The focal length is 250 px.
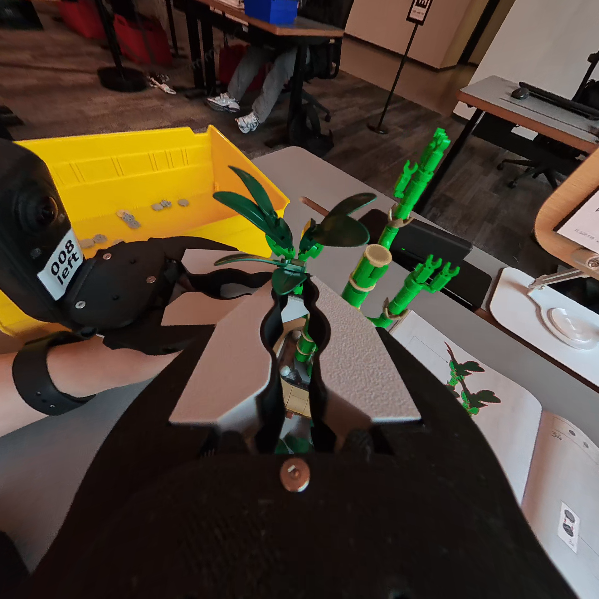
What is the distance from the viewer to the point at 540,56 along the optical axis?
2.781m

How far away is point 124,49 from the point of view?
263.5cm

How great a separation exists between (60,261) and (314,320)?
154 millimetres

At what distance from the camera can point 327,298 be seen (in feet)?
0.364

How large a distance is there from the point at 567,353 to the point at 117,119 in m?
2.776

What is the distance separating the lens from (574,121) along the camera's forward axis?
1163mm

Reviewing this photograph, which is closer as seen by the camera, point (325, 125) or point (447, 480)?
point (447, 480)

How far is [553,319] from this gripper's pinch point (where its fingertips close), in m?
0.474

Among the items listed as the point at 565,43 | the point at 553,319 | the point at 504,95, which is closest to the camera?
the point at 553,319

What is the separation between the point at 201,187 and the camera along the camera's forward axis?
0.434 meters

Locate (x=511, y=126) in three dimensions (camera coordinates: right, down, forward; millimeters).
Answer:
(960, -786, 1140)

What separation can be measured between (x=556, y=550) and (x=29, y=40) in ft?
15.168

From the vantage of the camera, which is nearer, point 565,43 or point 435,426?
point 435,426

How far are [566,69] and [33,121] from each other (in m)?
4.974

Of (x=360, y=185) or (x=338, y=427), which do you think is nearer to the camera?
(x=338, y=427)

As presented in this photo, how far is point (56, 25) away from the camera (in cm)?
287.5

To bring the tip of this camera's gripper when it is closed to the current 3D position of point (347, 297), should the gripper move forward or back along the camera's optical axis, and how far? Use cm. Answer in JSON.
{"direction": "forward", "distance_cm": 2.1}

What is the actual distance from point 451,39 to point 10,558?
770.9cm

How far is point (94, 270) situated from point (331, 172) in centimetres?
53.2

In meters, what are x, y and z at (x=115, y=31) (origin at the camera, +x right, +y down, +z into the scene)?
(-1.845, -2.692, 2.526)

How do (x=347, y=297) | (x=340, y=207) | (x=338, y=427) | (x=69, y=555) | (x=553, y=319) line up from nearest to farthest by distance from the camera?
(x=69, y=555) → (x=338, y=427) → (x=340, y=207) → (x=347, y=297) → (x=553, y=319)

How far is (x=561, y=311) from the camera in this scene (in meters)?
0.411

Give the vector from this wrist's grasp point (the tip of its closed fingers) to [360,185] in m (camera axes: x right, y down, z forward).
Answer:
(0.139, -0.243, 0.412)

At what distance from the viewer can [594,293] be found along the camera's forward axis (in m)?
1.610

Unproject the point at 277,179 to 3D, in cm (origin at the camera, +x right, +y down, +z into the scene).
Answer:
(-4.5, -24.7, 51.9)

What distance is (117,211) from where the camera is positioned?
38.1 cm

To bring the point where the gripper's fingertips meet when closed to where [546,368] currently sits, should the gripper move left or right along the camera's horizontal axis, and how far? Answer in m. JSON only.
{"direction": "right", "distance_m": 0.348}
